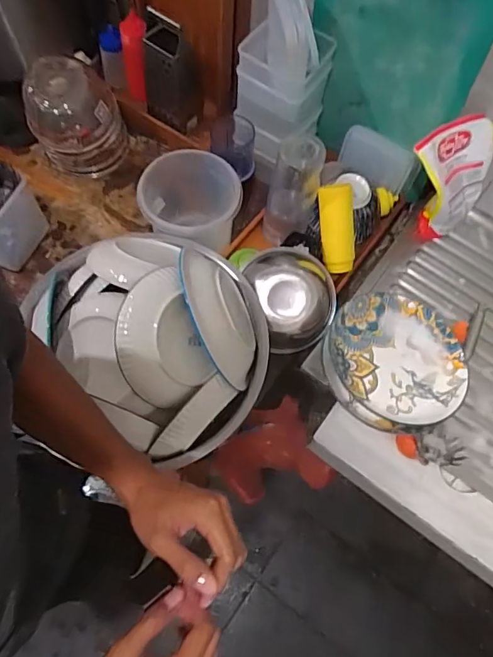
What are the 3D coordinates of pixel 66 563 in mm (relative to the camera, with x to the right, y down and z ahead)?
(-216, 283, 567)

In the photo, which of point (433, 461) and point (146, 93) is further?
point (146, 93)

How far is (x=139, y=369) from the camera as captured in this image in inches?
23.65

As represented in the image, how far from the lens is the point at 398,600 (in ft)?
4.504

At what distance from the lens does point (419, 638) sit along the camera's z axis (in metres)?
1.325

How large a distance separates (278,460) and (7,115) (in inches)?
38.97

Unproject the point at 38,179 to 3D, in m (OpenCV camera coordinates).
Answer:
(-0.436, -0.312, 0.989)

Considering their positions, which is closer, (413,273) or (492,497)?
(492,497)

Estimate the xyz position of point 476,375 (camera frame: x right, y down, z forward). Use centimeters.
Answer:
(39.9, 8.2, 81.9)

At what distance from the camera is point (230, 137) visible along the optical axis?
0.934 meters

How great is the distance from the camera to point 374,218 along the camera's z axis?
0.928 m

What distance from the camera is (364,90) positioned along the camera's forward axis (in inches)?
33.14

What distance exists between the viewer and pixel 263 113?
84.5 cm

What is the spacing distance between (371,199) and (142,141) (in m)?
0.506

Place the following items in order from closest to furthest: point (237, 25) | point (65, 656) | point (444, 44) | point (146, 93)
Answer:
point (444, 44)
point (237, 25)
point (146, 93)
point (65, 656)

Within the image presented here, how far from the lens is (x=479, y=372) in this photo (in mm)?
820

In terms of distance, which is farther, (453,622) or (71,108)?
(453,622)

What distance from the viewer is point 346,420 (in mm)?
765

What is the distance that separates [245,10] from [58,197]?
1.675 feet

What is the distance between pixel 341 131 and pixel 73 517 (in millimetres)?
833

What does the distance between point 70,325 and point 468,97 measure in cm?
71.8

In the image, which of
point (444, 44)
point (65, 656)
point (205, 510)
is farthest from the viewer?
point (65, 656)

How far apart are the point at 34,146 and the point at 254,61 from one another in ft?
1.668
